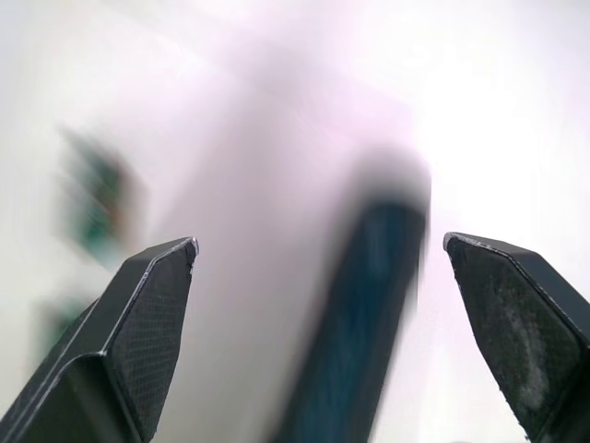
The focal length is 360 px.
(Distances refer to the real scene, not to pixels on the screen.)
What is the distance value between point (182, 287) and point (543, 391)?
7.9cm

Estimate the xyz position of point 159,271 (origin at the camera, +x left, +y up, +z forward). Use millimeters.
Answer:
(29, -11, 76)

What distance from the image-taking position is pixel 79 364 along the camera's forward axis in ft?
0.18

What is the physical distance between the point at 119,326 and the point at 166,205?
0.351 feet

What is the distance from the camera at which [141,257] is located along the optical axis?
0.08m

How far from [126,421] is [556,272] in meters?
0.09

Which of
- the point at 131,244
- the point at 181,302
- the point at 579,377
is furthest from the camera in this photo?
the point at 131,244

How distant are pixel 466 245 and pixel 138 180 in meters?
0.14

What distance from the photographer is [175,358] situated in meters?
0.09

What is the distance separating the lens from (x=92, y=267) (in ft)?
0.50

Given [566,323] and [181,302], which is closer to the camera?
[566,323]

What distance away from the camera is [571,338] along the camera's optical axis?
5.8 cm

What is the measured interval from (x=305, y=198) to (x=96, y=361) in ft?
0.36

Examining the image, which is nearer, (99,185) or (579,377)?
(579,377)

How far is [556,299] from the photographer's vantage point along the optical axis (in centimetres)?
6.3

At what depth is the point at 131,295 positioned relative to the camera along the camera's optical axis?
2.59 inches

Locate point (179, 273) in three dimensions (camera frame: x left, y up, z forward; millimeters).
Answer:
(29, -14, 89)

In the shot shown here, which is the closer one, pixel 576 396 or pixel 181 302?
pixel 576 396

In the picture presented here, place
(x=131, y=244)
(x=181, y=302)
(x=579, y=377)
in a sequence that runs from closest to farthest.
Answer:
(x=579, y=377)
(x=181, y=302)
(x=131, y=244)

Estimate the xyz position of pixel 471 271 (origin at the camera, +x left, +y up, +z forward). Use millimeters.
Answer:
(-44, -13, 89)

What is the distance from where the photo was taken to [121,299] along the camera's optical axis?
65 millimetres

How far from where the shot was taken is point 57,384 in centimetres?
5.3
